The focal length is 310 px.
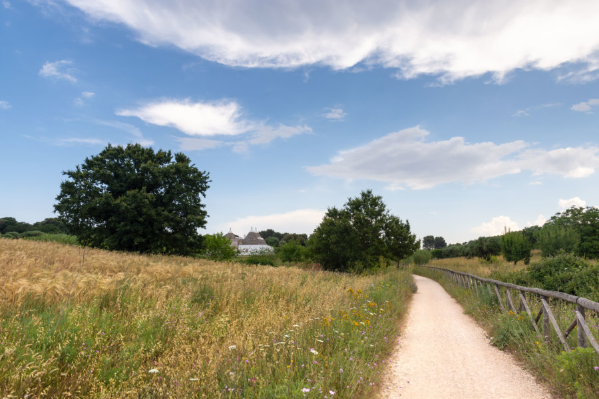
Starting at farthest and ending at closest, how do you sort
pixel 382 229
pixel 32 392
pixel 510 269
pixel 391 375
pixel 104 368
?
pixel 382 229 > pixel 510 269 > pixel 391 375 > pixel 104 368 > pixel 32 392

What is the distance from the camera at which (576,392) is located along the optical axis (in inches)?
182

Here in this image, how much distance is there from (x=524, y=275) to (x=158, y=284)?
49.9ft

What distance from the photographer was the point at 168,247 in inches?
1214

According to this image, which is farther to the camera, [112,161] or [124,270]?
[112,161]

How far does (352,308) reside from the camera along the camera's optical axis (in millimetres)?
8305

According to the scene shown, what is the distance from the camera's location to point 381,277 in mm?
19609

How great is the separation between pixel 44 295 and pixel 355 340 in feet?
19.2

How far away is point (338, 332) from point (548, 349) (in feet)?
13.3

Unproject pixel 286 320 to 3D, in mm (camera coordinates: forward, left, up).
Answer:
(6777, 280, -2606)

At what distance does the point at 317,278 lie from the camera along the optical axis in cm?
1468

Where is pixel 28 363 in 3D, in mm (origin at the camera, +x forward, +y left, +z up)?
(3498, 3013, -1827)

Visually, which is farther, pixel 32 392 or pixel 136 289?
pixel 136 289

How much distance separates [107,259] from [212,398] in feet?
33.8

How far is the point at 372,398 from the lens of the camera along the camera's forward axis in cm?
470

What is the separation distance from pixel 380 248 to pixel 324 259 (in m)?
6.39

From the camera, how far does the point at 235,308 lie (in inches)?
313

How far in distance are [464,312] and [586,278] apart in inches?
163

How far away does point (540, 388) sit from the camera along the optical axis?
17.0ft

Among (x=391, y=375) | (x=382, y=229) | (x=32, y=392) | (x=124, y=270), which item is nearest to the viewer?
(x=32, y=392)

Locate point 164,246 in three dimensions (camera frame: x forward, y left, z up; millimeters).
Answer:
(30672, 13161, -4582)

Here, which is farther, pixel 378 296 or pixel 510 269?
pixel 510 269

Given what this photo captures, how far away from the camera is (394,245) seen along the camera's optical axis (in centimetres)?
3962
